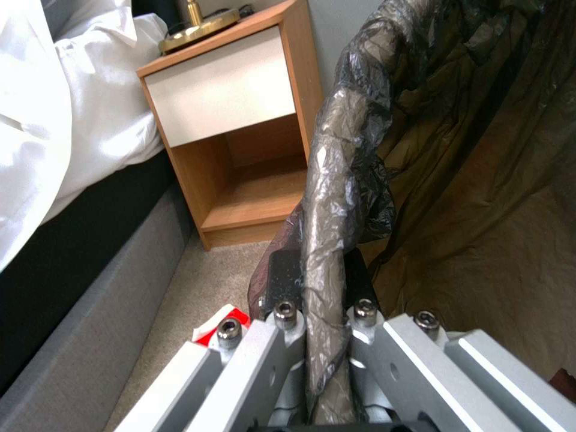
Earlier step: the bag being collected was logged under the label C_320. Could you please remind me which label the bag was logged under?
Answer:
C_320
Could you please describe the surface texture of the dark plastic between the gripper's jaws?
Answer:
It is shiny, thin and covered in wrinkles.
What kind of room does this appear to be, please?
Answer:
A bedroom
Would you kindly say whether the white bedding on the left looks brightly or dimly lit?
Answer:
Brightly lit
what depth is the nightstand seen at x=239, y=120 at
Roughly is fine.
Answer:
0.69 m
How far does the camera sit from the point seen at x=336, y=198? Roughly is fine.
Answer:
0.11 m
